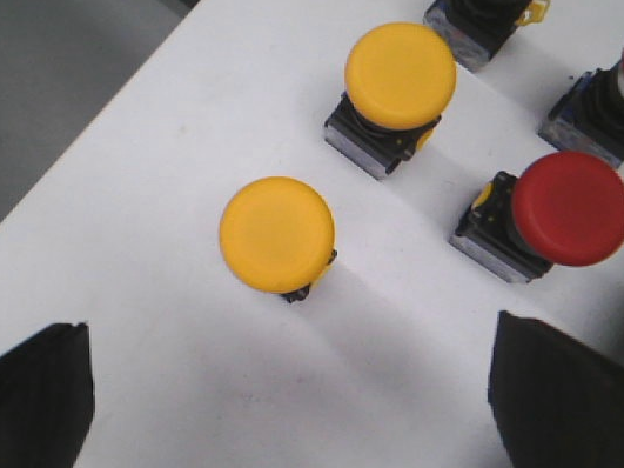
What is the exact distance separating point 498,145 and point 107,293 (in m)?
0.191

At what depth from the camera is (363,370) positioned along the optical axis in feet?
0.832

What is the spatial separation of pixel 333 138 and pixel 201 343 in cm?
10.8

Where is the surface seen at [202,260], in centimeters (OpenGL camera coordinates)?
(-4.9, -1.2, -25.8)

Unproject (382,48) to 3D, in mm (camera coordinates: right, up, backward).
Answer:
(24, 63, -198)

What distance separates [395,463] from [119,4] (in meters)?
1.079

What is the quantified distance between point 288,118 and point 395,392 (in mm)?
133

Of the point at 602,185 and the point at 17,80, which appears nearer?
the point at 602,185

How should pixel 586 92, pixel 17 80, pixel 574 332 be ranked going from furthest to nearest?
pixel 17 80 > pixel 574 332 > pixel 586 92

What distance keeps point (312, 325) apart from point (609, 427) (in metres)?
0.185

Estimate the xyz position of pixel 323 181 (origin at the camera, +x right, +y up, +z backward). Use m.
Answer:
(0.005, 0.024, -0.266)

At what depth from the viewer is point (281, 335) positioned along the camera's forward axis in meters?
0.255

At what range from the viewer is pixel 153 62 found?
10.70 inches

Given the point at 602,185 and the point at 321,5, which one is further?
the point at 321,5

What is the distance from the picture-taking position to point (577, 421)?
0.082 meters

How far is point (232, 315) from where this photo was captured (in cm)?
25.5

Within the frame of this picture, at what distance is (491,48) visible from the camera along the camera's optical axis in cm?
25.3

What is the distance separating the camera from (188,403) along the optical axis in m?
0.248

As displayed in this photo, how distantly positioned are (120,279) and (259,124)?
0.312 feet

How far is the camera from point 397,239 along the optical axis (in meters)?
0.263

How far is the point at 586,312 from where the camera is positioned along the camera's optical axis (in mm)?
262

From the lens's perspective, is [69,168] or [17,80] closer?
[69,168]

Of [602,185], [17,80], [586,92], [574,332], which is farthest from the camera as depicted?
[17,80]
